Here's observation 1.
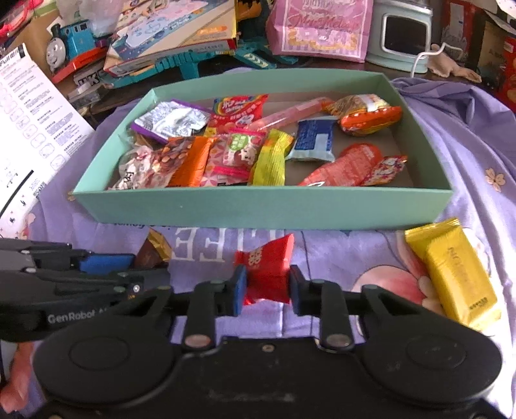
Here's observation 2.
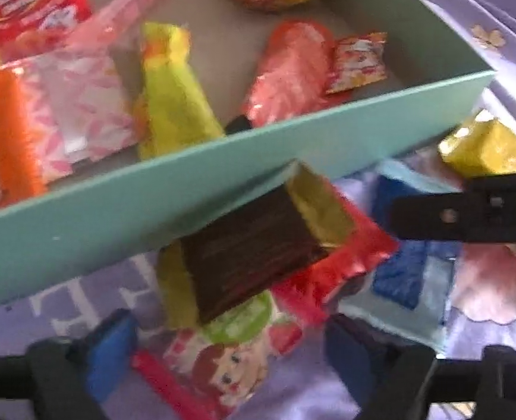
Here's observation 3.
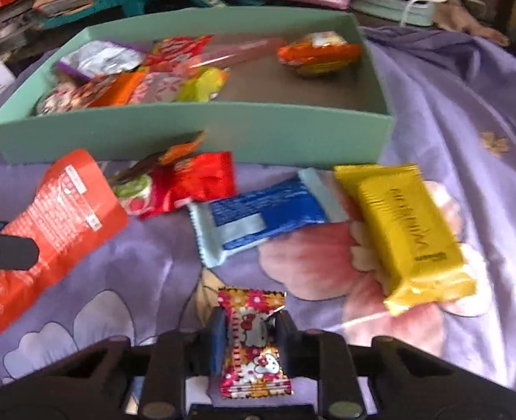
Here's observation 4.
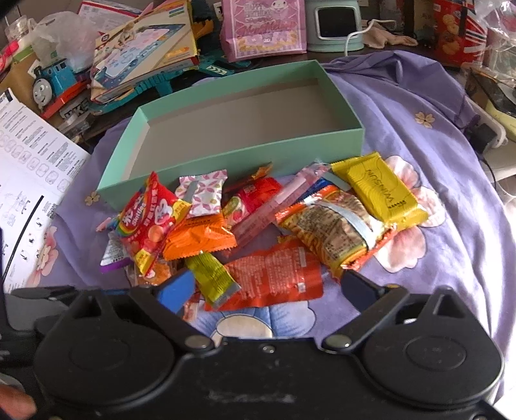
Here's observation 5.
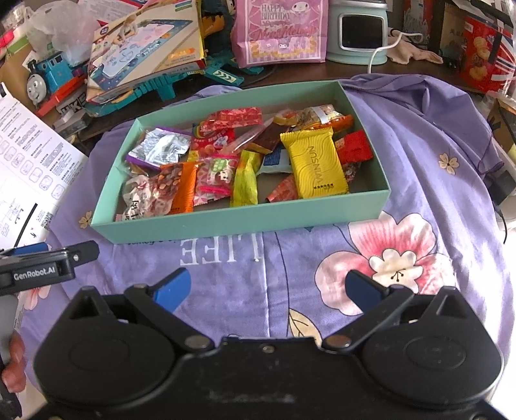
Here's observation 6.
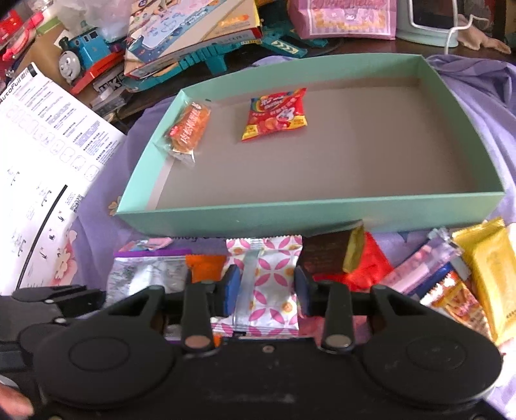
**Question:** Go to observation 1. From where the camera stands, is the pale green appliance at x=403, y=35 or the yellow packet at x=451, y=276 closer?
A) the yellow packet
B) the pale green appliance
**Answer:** A

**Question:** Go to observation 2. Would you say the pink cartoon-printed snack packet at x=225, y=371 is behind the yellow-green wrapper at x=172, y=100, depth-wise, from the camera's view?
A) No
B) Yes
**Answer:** A

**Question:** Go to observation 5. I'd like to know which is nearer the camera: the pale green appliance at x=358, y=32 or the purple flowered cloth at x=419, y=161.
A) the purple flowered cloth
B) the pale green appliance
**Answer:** A

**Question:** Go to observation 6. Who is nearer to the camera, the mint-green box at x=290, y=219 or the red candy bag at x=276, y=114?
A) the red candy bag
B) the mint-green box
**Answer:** B

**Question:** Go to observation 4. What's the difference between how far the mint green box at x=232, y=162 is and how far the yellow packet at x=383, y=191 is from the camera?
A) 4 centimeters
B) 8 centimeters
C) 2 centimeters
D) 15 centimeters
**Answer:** A

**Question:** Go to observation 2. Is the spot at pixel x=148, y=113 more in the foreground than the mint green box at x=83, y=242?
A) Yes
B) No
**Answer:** B

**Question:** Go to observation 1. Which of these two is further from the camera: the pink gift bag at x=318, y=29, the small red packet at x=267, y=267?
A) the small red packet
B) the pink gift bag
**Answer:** B

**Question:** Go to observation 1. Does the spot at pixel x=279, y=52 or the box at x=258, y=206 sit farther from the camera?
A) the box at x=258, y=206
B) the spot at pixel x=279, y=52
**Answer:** B

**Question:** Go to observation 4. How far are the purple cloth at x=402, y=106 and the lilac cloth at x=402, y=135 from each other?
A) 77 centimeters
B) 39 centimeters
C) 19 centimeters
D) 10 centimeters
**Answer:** D

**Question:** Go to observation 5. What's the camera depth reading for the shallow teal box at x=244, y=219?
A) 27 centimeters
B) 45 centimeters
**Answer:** A

